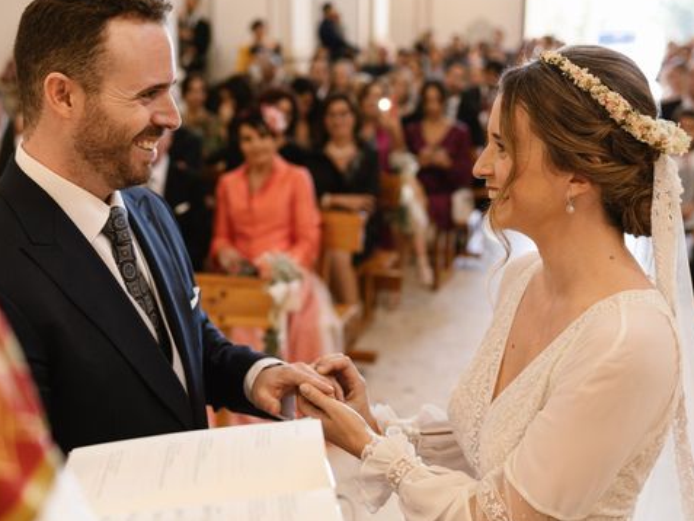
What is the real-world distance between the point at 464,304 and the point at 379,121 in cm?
207

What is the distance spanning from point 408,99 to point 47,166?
33.1 ft

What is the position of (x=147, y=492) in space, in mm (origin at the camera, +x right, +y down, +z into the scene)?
(-235, 274, 1079)

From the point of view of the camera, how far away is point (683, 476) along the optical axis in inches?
81.5

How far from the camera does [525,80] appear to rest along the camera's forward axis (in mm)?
1912

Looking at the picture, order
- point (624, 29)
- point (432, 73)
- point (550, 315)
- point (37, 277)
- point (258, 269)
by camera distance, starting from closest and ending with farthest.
point (37, 277), point (550, 315), point (258, 269), point (432, 73), point (624, 29)

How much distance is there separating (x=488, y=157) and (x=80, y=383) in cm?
95

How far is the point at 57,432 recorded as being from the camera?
5.64 feet

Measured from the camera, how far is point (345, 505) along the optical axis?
4314 millimetres

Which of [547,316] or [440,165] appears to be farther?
[440,165]

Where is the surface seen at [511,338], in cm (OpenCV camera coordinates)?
(38, 18, 215)

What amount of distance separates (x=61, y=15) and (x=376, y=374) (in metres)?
4.67

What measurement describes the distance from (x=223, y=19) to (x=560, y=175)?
13070 mm

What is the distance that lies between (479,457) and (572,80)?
0.82 metres

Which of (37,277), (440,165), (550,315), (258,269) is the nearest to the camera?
(37,277)

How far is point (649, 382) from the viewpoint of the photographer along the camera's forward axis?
1710mm

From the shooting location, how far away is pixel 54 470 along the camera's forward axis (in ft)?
1.93

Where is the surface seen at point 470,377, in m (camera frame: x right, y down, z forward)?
(0.29, 0.28, 2.17)

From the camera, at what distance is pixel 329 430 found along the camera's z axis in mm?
1988

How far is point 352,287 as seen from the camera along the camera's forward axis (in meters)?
6.70

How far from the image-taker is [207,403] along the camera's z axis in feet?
7.05

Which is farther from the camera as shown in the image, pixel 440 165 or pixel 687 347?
pixel 440 165

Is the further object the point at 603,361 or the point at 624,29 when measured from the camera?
the point at 624,29
